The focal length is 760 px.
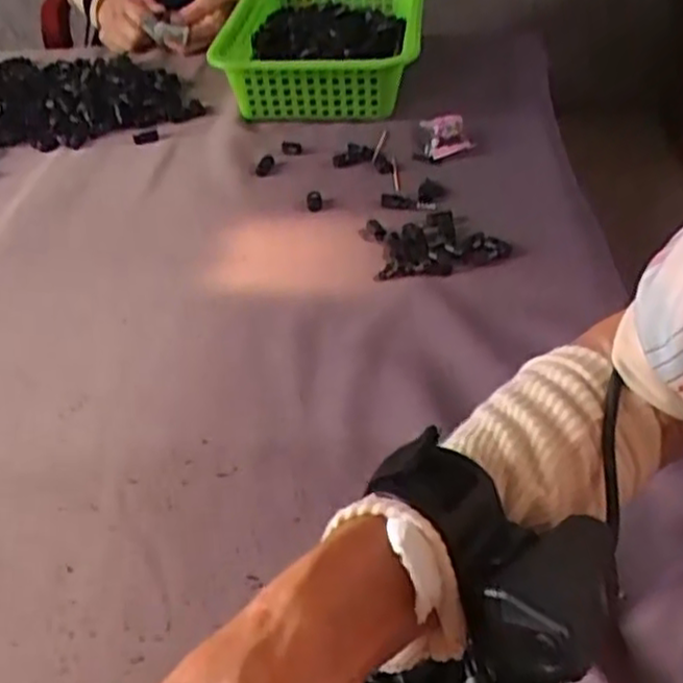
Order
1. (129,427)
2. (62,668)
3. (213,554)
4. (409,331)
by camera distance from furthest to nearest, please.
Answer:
(409,331)
(129,427)
(213,554)
(62,668)

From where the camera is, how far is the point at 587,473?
0.318 m

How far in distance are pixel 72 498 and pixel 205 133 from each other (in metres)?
0.498

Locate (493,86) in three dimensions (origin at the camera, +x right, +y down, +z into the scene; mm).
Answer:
(248, -416, 1235)

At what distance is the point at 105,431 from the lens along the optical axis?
0.504 m

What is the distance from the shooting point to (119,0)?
101.1 cm

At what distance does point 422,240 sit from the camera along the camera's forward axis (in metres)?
0.639

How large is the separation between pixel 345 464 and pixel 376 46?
57.3 cm

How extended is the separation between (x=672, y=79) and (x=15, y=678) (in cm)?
165.8

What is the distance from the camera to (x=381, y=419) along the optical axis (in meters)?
0.513

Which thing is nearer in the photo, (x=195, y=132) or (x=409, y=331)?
(x=409, y=331)

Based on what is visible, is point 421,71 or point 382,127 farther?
point 421,71

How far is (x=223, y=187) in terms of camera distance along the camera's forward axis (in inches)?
30.15

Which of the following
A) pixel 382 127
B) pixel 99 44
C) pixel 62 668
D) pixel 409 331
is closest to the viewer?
pixel 62 668

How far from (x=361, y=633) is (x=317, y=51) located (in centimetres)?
81.3

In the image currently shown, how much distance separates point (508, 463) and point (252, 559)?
0.193 meters

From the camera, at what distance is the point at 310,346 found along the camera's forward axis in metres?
0.558

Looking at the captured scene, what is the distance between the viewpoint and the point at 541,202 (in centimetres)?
67.7

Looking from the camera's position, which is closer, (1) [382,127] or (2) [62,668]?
(2) [62,668]

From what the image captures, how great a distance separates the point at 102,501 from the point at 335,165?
1.400 feet

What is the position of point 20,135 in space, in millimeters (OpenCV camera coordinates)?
(-357, -229, 834)

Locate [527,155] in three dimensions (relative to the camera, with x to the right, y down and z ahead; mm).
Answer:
(182, -182, 746)

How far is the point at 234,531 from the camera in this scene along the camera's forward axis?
0.445m
